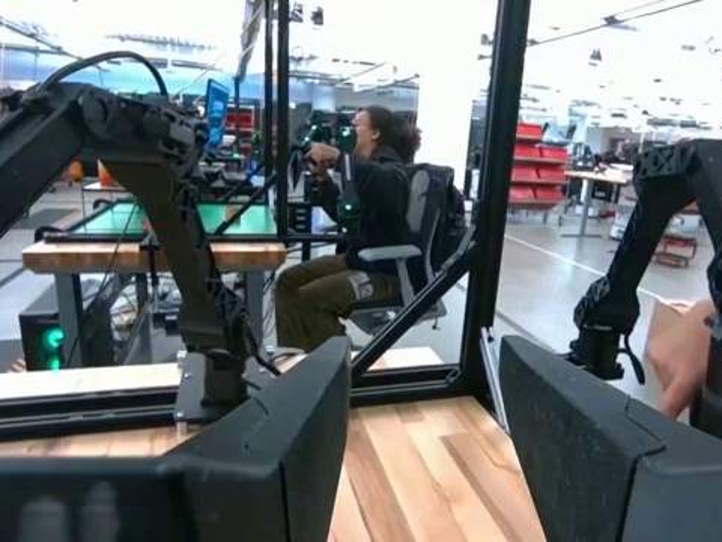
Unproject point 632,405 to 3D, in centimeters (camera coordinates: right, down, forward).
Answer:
(4.1, 2.0, 7.0)

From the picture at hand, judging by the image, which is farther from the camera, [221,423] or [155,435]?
[155,435]

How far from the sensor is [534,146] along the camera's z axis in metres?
5.19

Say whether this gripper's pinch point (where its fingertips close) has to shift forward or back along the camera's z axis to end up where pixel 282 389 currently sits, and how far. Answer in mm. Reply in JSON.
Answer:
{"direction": "back", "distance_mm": 32}

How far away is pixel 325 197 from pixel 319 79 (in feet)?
11.18

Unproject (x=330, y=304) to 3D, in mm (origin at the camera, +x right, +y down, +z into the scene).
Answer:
(-120, 134, 1947)

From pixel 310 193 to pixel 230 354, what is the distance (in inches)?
52.48

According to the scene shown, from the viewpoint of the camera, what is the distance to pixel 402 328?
681mm

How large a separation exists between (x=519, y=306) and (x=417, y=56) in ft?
8.70

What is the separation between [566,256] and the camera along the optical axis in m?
4.81

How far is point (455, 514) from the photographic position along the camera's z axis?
495 mm

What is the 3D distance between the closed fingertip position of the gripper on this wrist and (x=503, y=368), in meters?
0.02

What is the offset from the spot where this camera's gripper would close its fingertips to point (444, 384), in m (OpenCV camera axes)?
(0.110, 0.150, 0.615)

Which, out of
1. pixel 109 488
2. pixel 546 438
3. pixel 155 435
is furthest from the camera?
pixel 155 435

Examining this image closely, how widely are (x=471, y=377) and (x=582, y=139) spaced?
202.73 inches

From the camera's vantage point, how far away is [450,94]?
4.65 m

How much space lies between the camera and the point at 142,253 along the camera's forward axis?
1.53 meters

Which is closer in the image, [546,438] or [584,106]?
[546,438]

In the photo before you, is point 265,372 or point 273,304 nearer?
point 265,372

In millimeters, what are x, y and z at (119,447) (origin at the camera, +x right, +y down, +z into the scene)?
(-283, 208, 582)

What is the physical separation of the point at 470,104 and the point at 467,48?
494 mm

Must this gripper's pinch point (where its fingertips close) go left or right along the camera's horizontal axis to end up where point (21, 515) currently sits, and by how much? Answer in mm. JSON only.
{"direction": "left", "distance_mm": 41}

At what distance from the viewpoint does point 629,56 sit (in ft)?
15.35

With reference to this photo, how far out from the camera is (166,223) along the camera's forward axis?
50.4 centimetres

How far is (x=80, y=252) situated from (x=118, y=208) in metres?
0.65

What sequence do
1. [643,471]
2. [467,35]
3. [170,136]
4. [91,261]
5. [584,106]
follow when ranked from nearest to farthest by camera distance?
[643,471] → [170,136] → [91,261] → [467,35] → [584,106]

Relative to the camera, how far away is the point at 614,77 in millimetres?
4792
